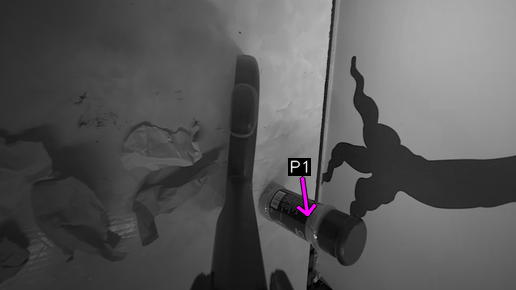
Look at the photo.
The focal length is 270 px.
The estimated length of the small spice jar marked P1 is eleven centimetres.
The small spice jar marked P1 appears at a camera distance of twenty-five centimetres.
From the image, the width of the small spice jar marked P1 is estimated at four centimetres.
